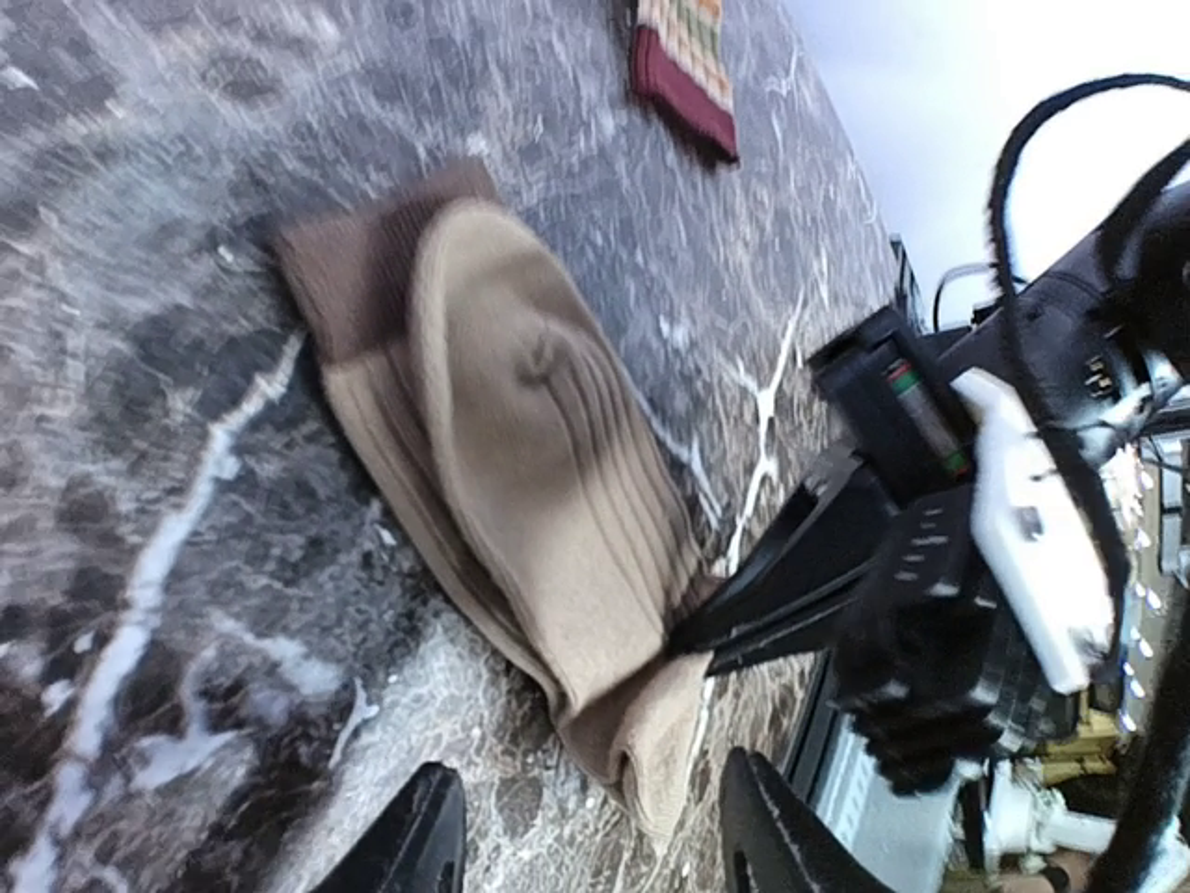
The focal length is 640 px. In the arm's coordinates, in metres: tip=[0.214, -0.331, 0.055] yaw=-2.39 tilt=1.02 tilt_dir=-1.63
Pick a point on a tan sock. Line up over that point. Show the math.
Tan sock: pixel (486, 408)
Going straight down, the gripper lands at: (418, 734)
Gap right in the picture ≈ 0.010 m
Gap up in the picture ≈ 0.069 m
Picture right, in the arm's axes = (cos(yaw), sin(yaw)) = (cos(-2.39), sin(-2.39)) = (-0.731, -0.683)
Picture up, in the arm's axes = (-sin(yaw), cos(yaw)) = (0.683, -0.731)
Move = gap right × picture right + gap up × picture up = 0.010 × (-0.731, -0.683) + 0.069 × (0.683, -0.731) = (0.040, -0.057) m
Goal = tip + move = (0.214, -0.331) + (0.040, -0.057) = (0.254, -0.388) m
Distance to move = √(0.040² + (-0.057)²) = 0.070 m
Lined up to begin with (within 0.02 m)? 0.070 ≥ 0.02, so no
